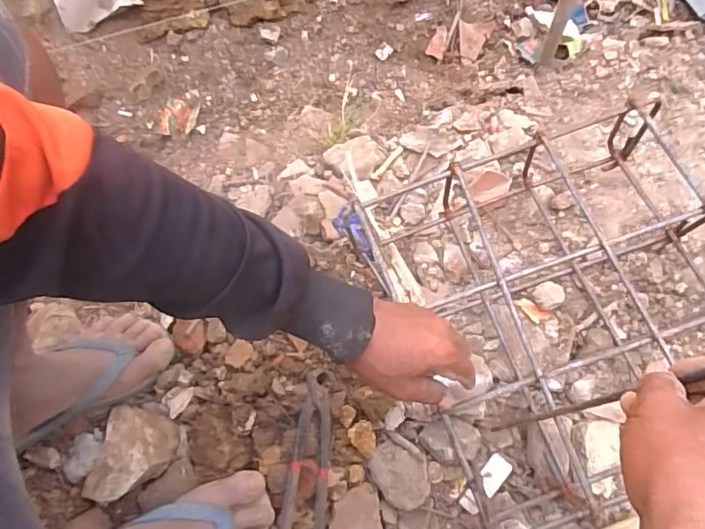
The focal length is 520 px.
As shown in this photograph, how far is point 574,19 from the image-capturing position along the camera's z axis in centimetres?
105.3

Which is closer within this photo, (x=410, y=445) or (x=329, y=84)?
(x=410, y=445)

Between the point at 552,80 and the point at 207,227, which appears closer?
the point at 207,227

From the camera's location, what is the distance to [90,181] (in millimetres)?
319

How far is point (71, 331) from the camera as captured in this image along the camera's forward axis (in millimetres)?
734

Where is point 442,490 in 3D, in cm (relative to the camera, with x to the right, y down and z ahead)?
(11.0, 27.4, 63.4)

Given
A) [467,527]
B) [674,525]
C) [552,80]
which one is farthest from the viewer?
[552,80]

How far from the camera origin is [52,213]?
313mm

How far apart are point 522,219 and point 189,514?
0.551 metres

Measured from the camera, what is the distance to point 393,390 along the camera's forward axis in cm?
44.1

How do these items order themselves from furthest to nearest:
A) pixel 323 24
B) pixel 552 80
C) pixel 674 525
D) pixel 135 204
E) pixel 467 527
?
1. pixel 323 24
2. pixel 552 80
3. pixel 467 527
4. pixel 135 204
5. pixel 674 525

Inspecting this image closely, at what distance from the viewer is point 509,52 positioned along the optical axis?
1078 millimetres

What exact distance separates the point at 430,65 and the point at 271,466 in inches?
33.71

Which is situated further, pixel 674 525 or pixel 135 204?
pixel 135 204

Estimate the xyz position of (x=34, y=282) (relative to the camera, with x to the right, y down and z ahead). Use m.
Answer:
(-0.192, 0.010, 0.326)

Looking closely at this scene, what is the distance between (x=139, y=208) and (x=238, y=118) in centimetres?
79.5

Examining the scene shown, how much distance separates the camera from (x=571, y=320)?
0.649 meters

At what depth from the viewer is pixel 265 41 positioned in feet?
3.594

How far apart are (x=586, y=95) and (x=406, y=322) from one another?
590 mm

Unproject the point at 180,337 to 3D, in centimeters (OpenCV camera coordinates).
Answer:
(-22.4, 9.5, 69.5)

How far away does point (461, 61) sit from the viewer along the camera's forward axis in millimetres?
1091

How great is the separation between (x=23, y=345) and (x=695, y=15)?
51.42 inches

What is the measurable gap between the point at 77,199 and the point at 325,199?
460 mm
